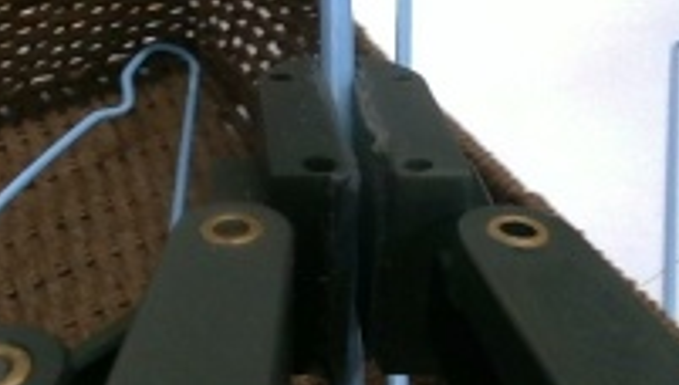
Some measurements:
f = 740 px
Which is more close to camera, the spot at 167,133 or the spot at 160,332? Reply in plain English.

The spot at 160,332, I think.

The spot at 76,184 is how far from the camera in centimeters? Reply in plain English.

Around 34.7 cm.

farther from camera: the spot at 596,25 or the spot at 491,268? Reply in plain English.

It's the spot at 596,25.

